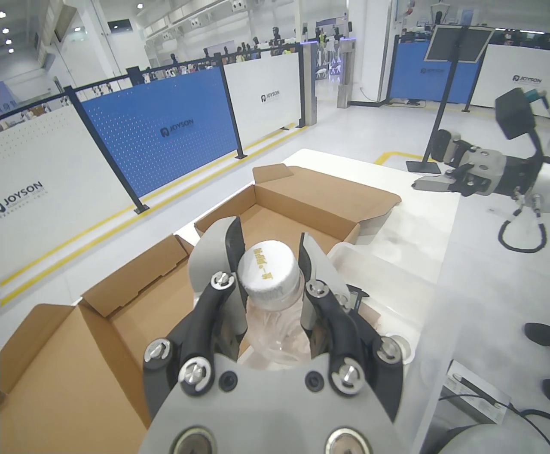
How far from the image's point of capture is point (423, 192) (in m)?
0.603

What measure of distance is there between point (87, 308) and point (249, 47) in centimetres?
483.2

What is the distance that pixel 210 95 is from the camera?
7.465 ft

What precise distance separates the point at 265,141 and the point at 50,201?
8.498 feet

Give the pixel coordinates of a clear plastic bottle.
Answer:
(275, 318)

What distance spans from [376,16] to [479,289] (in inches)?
177.14

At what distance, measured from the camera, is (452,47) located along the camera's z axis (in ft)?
4.437

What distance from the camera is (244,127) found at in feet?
9.160

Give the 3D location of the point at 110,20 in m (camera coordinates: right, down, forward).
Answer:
(-2.142, -2.870, 2.411)

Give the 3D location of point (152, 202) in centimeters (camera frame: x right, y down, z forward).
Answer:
(-132.3, -37.4, 226.3)

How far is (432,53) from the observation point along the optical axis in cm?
149.6

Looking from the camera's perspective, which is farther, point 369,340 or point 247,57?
point 247,57

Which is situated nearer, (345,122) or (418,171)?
(418,171)

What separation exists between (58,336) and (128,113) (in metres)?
2.183

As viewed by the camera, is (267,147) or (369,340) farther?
(267,147)

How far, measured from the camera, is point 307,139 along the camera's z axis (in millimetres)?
2975

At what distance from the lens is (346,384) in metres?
0.058

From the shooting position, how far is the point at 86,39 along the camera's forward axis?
216.4 cm
